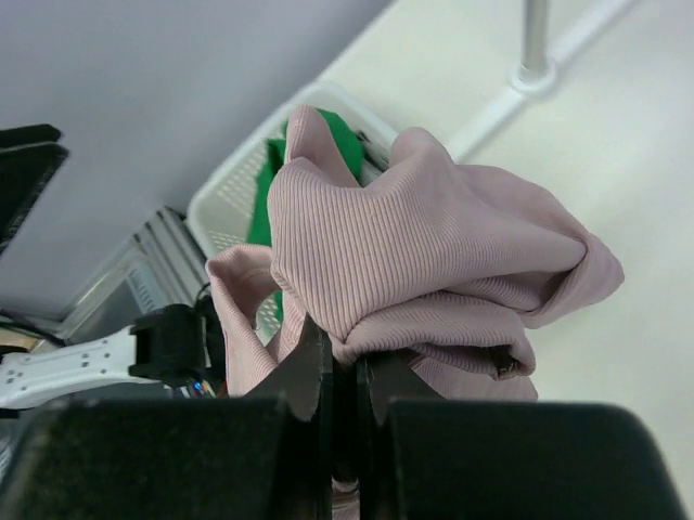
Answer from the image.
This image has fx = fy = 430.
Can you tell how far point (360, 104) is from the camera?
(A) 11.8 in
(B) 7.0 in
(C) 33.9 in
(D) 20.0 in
(D)
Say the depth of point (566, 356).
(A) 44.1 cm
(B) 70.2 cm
(A)
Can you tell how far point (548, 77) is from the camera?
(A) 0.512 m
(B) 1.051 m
(A)
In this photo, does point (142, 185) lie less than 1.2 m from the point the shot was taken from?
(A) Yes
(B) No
(A)
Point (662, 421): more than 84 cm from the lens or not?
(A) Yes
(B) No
(B)
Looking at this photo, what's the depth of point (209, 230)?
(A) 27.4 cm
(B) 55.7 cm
(B)
